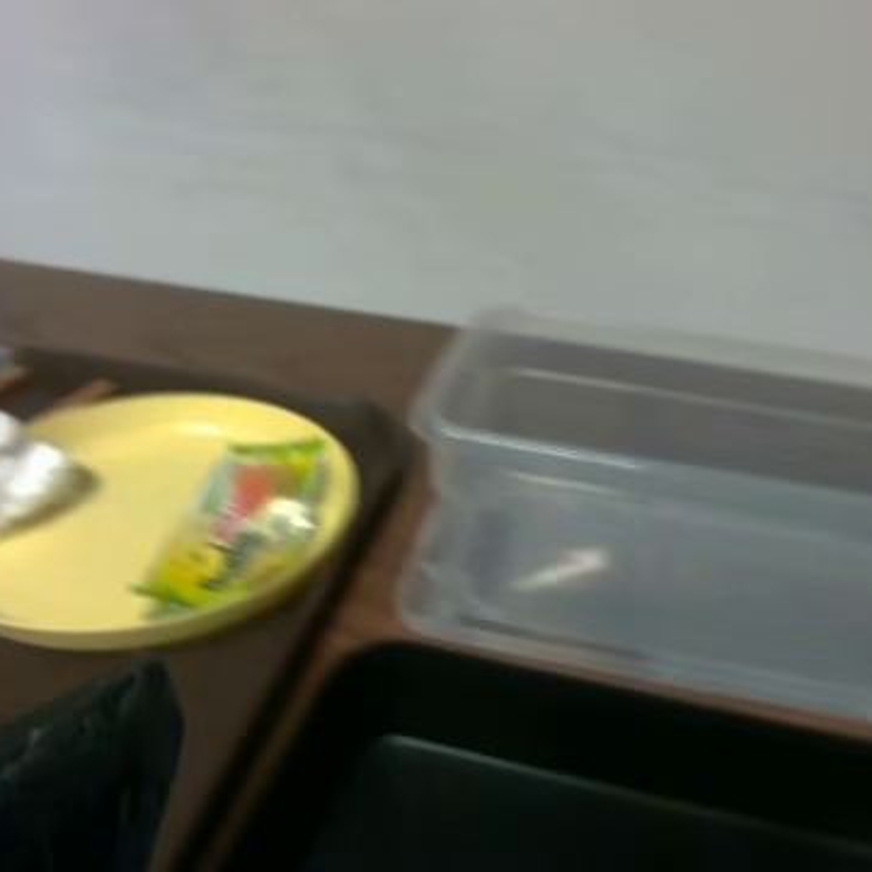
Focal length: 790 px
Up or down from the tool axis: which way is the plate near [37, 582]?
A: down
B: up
A
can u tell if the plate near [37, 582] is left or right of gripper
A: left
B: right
A
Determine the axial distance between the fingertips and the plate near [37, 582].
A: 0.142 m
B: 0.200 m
B
